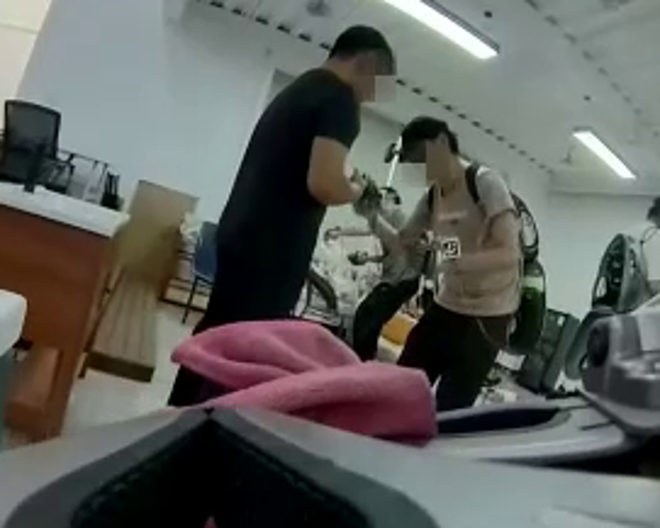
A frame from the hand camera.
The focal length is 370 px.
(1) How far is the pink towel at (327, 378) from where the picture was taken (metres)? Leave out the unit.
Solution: 0.152
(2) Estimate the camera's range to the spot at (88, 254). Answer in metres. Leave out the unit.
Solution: 0.790
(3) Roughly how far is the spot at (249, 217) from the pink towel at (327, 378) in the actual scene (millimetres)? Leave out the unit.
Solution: 946
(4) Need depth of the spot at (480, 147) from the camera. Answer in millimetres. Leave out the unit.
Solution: 4900
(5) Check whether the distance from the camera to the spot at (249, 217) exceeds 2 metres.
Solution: nope
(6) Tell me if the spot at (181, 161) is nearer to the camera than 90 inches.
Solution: nope
